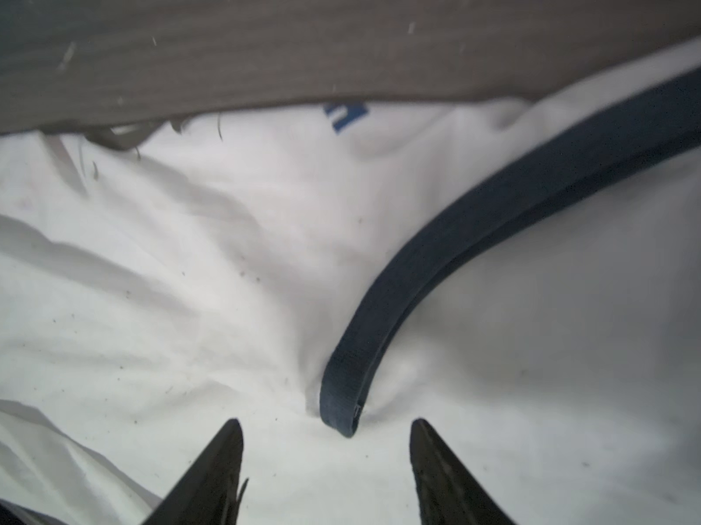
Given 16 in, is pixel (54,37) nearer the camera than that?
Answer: Yes
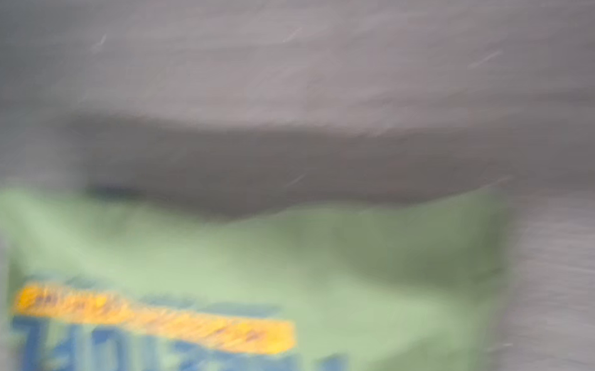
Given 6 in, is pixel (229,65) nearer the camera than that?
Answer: No
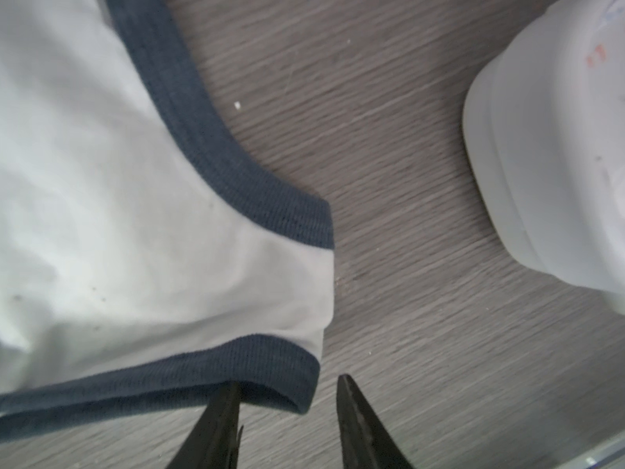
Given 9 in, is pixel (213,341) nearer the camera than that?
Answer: Yes
